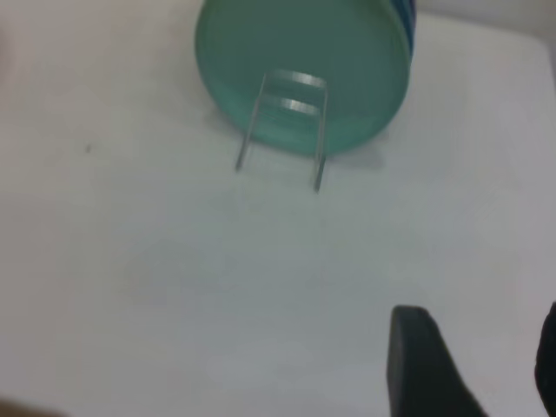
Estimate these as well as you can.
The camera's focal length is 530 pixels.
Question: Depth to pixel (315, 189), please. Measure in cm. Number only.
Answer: 54.3

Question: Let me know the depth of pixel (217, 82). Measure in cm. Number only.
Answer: 53.3

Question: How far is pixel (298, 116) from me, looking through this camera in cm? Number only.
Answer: 54.9

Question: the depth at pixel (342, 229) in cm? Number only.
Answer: 52.0

